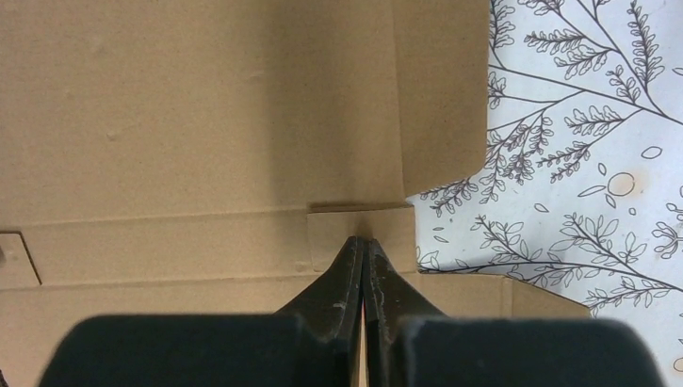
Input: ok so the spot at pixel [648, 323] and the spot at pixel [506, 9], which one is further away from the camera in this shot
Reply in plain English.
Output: The spot at pixel [648, 323] is the farther one.
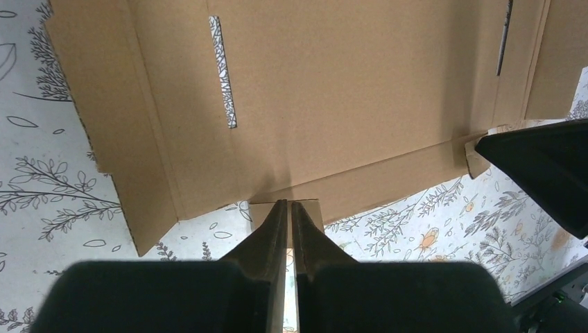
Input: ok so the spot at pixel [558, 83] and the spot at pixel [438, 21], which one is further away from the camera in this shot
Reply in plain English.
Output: The spot at pixel [558, 83] is the farther one.
